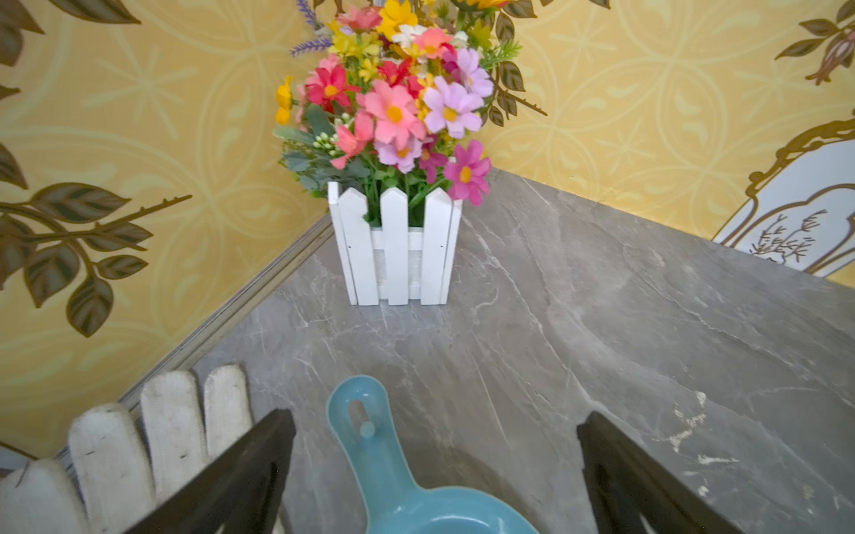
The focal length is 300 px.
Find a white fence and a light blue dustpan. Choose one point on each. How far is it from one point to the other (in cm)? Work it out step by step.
White fence: at (396, 258), depth ≈ 23.5 cm
Light blue dustpan: at (405, 508), depth ≈ 17.0 cm
Difference in the image plane ≈ 13.5 cm
Depth difference = 23.5 − 17.0 = 6.5 cm
Straight-line distance = √(difference in the image plane² + depth difference²) = √(13.5² + 6.5²) = 15.0 cm
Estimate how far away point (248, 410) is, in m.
0.215
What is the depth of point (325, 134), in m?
0.197
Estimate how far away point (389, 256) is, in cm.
23.4
